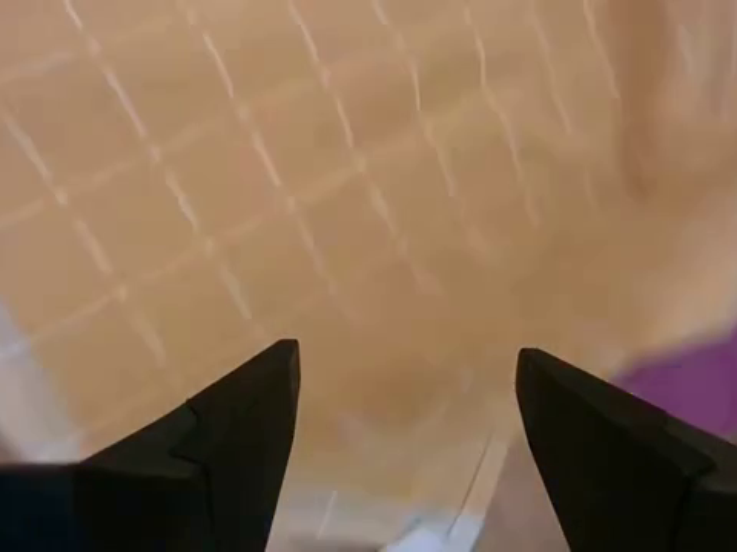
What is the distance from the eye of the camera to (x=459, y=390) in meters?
0.196

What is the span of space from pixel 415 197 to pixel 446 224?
0.054 feet

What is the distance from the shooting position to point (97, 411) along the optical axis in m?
0.150

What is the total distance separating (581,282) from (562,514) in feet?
0.484

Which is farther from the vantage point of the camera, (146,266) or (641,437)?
(146,266)

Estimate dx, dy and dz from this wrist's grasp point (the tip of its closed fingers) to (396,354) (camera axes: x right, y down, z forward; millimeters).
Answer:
(1, 11, 76)

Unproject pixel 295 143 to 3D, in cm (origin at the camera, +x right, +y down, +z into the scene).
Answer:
(-2.4, -4.4, 16.5)

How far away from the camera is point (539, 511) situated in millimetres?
209

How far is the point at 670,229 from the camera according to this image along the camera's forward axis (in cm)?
22.9

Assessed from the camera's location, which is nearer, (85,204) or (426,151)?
(85,204)

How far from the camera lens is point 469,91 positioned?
0.189 meters

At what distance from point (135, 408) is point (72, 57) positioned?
4.21 inches

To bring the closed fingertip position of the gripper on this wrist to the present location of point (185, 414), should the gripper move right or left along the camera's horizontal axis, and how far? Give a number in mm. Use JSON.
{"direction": "left", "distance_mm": 35}

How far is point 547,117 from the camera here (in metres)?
0.203

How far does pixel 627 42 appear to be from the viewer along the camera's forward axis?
0.705ft

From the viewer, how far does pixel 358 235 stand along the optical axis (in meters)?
0.177

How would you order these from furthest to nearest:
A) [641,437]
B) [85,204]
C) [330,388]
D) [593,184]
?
[593,184], [330,388], [85,204], [641,437]

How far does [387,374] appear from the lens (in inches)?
7.26

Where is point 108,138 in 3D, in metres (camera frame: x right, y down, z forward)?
(-0.078, -0.041, 0.146)

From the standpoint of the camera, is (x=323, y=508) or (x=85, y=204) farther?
(x=323, y=508)

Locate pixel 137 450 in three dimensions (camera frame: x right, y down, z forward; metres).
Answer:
(-0.028, 0.021, 0.059)

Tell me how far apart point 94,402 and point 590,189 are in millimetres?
207

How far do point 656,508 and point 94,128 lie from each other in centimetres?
16.2

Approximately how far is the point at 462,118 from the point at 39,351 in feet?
0.535

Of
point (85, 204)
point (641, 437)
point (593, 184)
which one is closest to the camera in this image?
point (641, 437)

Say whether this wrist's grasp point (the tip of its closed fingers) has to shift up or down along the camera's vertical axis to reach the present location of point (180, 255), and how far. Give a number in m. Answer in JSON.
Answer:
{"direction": "up", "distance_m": 0.025}

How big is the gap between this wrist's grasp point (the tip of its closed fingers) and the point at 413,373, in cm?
8.2
